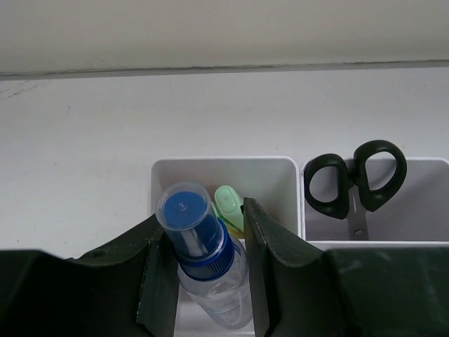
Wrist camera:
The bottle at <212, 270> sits 0.05 meters from the gripper's fingertips.
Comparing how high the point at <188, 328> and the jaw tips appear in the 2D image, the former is lower.
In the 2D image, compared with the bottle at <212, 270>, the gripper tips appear higher.
